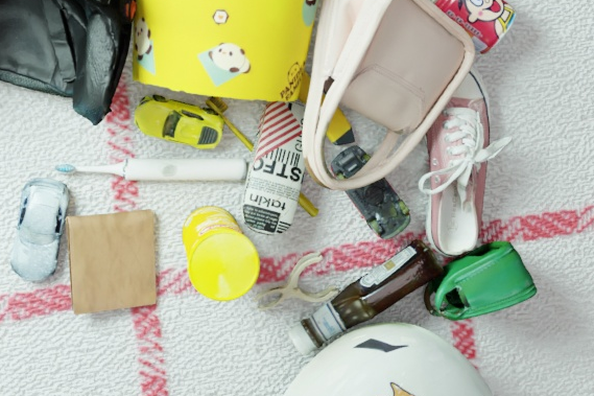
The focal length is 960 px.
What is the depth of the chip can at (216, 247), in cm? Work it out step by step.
Opposite edges: (219, 207), (219, 301)
True size across the line of sight ≈ 10.2 cm
Size in the image = 301 − 207 = 94 px
Depth = focal length × true size / size in the image = 960 × 10.2 / 94 = 104.2 cm
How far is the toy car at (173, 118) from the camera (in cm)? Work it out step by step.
Opposite edges: (134, 110), (223, 134)
True size across the line of sight ≈ 10.6 cm
Size in the image = √((223 − 134)² + (134 − 110)²) = 92 px
Depth = focal length × true size / size in the image = 960 × 10.6 / 92 = 110.6 cm
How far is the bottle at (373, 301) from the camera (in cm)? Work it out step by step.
Opposite edges: (293, 342), (435, 253)
True size across the line of sight ≈ 19.9 cm
Size in the image = √((435 − 293)² + (342 − 253)²) = 168 px
Depth = focal length × true size / size in the image = 960 × 19.9 / 168 = 113.7 cm
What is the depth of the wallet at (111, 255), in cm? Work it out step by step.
Opposite edges: (111, 213), (111, 311)
True size across the line of sight ≈ 11.3 cm
Size in the image = 311 − 213 = 98 px
Depth = focal length × true size / size in the image = 960 × 11.3 / 98 = 110.7 cm
